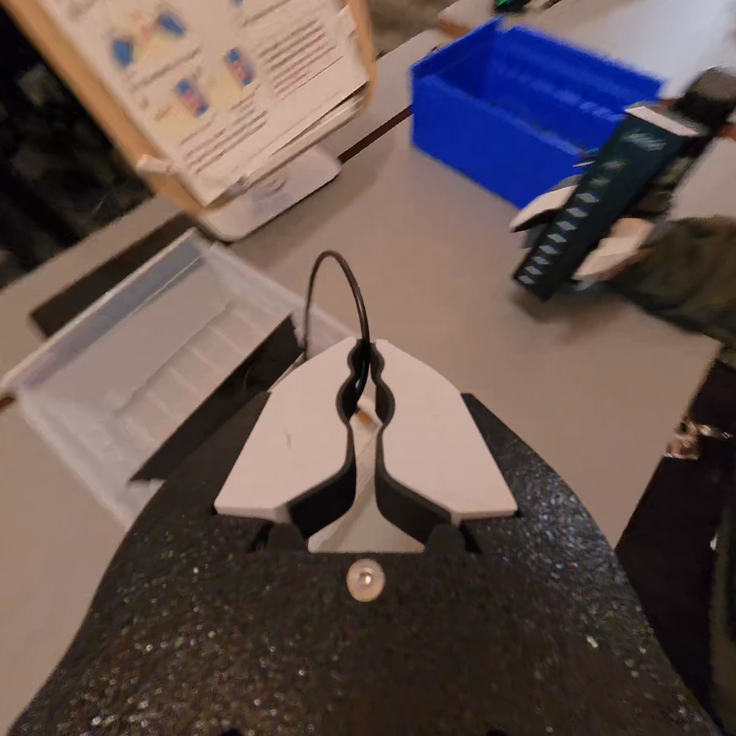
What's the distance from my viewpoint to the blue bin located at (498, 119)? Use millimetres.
Its depth is about 394 millimetres.

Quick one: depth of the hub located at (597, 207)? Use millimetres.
265 millimetres, roughly.

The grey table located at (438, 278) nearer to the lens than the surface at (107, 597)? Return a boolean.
false

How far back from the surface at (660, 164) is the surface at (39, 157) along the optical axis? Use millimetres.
The gap is 1371 millimetres.

